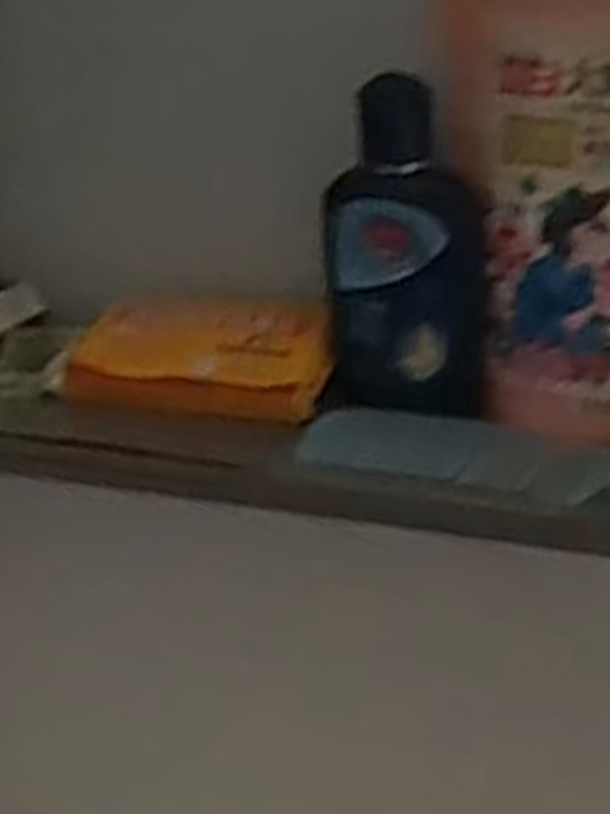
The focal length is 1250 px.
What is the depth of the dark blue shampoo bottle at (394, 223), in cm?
46.5
